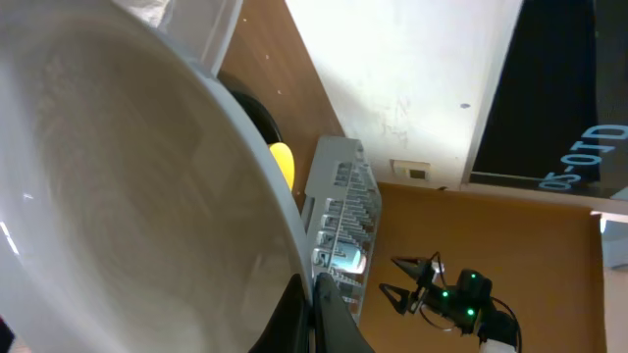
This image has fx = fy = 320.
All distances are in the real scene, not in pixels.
The direct distance between the spot at x=437, y=113 and the spot at x=486, y=161 works out to 289 mm.
The direct distance between the spot at x=434, y=125 and the spot at x=431, y=206 works out to 466 mm.
The direct distance between the spot at x=451, y=223 and the spot at x=542, y=237 works out to 289 mm.
